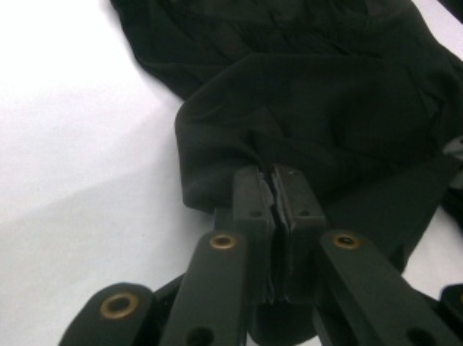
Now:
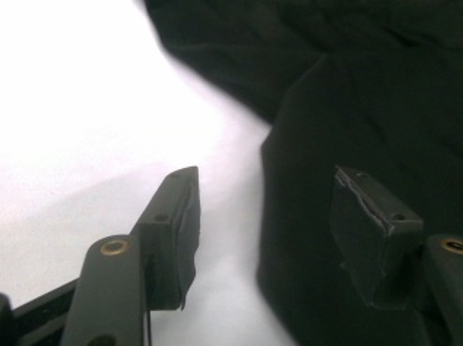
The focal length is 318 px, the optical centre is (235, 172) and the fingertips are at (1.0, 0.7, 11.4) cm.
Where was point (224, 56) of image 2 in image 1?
[189, 71]
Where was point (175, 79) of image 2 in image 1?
[142, 88]
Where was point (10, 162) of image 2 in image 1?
[0, 163]
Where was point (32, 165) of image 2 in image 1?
[20, 166]
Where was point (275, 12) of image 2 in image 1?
[237, 31]
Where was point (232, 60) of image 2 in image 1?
[196, 75]
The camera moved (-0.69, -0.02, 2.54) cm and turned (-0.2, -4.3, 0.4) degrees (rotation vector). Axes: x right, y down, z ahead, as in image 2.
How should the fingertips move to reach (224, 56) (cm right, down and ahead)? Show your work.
In image 1: (189, 71)
Lens distortion: small
Without the rotation = (189, 71) rotated by (0.2, 4.3, -0.4) degrees = (212, 71)
Parallax in y = 71 - 56 = 15 px
Pixels from centre = 71 - 172 = -101 px
Depth = (focal length * move down - pixels from centre * move ahead) / parallax = (318 * (-0.02) - (-101) * 2.54) / 15 = (-6.36 - (-256.54)) / 15 = 250.18 / 15 = 16.7 cm
Right of the camera = (x - centre x) * depth / focal length = (224 - 235) * 16.7 / 318 = -0.6 cm
Down from the camera = (y - centre y) * depth / focal length = (56 - 172) * 16.7 / 318 = -6.1 cm
Offset = (right, down, depth) - fingertips = (-0.6, -6.1, 16.7) - (1.0, 0.7, 11.4) = (-1.6, -6.8, 5.3) cm
Between the fingers? no
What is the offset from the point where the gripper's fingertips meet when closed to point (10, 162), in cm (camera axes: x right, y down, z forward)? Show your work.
In image 1: (0, 163)
Lens distortion: small
Without the rotation = (0, 163) rotated by (0.2, 4.3, -0.4) degrees = (35, 164)
Parallax in x = 35 - 10 = 25 px
Pixels from centre = 35 - 235 = -200 px
Depth = (focal length * move right - pixels from centre * move ahead) / parallax = (318 * (-0.69) - (-200) * 2.54) / 25 = (-219.42 - (-508)) / 25 = 288.58 / 25 = 11.5 cm
Right of the camera = (x - centre x) * depth / focal length = (10 - 235) * 11.5 / 318 = -8.1 cm
Down from the camera = (y - centre y) * depth / focal length = (162 - 172) * 11.5 / 318 = -0.4 cm
Offset = (right, down, depth) - fingertips = (-8.1, -0.4, 11.5) - (1.0, 0.7, 11.4) = (-9.1, -1.1, 0.1) cm
Between the fingers? no
